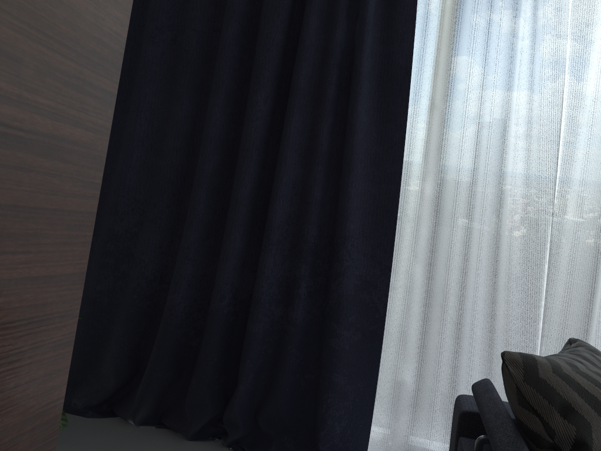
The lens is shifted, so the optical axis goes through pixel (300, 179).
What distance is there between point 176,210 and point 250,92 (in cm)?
63

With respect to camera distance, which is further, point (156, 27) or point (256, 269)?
point (156, 27)

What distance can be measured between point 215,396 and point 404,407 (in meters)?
0.78

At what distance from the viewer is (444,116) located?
2.15 metres

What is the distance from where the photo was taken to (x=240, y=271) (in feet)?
7.36

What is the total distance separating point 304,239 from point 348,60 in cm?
81

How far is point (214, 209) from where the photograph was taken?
232cm

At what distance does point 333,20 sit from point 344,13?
6 centimetres

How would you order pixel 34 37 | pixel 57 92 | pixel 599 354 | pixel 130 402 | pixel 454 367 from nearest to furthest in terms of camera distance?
pixel 34 37
pixel 57 92
pixel 599 354
pixel 454 367
pixel 130 402

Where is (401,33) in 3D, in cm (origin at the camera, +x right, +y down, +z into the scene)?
(43, -62, 220)

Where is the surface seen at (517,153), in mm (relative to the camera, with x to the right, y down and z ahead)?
(891, -105, 2131)

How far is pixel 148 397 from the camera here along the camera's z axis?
2.21m

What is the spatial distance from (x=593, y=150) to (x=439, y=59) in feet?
2.35

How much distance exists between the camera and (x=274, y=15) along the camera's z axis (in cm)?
229

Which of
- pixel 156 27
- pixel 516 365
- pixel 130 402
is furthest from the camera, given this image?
pixel 156 27

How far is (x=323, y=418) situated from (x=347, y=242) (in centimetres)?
70

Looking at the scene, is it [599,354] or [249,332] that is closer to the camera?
[599,354]

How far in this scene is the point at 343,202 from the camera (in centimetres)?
215

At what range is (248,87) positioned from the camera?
236cm

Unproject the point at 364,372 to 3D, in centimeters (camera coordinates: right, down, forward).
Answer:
(26, 78, 209)

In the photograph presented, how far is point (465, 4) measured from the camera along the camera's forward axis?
2.19 meters

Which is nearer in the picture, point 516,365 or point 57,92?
point 57,92

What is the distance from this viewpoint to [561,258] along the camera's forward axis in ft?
6.67
